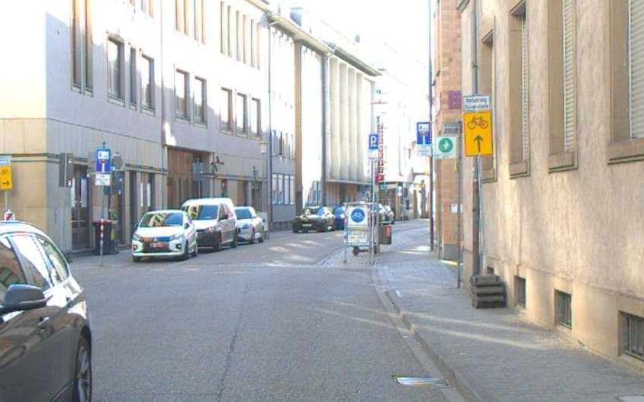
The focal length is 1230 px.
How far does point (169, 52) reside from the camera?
168 feet

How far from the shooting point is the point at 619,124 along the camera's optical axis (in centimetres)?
1176

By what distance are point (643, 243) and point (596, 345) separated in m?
1.84

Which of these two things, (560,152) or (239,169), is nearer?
(560,152)

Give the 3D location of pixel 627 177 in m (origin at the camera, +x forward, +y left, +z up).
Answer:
(11.43, -2.81, 0.20)

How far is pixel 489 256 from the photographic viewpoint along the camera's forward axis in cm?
2012

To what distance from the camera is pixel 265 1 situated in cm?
6918

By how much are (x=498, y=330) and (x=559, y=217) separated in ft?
5.05

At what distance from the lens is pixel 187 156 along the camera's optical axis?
5499cm

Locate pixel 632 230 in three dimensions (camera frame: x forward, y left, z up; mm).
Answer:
(11307, -2821, -260)

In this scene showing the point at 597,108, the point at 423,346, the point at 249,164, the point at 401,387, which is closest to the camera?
the point at 401,387

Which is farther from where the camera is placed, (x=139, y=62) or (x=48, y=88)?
(x=139, y=62)

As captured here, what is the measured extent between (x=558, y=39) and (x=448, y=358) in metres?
4.33

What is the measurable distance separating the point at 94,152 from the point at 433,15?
12.4 meters

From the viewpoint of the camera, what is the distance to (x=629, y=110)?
38.5 feet

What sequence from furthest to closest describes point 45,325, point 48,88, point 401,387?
point 48,88 > point 401,387 > point 45,325

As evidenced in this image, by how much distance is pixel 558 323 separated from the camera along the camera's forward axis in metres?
14.5

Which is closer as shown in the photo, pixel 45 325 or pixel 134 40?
pixel 45 325

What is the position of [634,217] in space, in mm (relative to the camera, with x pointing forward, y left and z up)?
(11214, -2819, -145)

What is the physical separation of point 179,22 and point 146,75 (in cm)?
502

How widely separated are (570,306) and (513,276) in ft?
11.5

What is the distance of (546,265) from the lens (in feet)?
50.1

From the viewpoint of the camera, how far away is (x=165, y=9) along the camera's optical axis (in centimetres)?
5032
